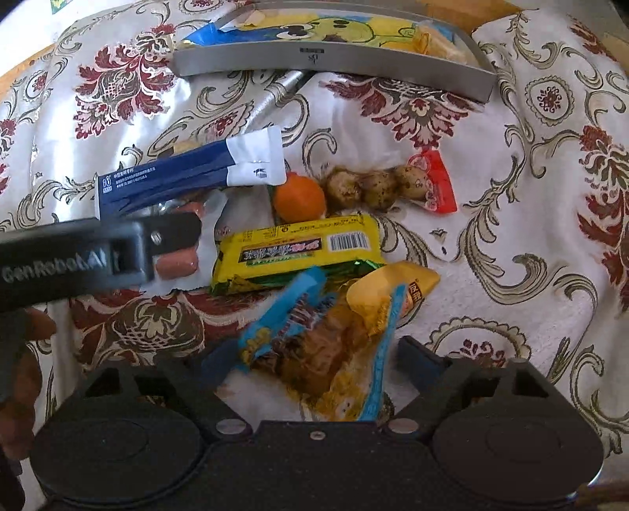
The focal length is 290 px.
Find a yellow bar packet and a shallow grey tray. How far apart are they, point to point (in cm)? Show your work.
Yellow bar packet: pixel (258, 260), depth ~ 17.5 cm
Shallow grey tray: pixel (472, 82), depth ~ 20.9 cm
Gap in the image plane ~ 25.2 cm
Depth gap = 20.9 - 17.5 = 3.4 cm
Distance = sqrt(gap in the image plane**2 + depth gap**2) = sqrt(25.2**2 + 3.4**2) = 25.4 cm
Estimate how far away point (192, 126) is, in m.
0.26
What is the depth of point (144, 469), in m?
0.04
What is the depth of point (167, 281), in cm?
18.8
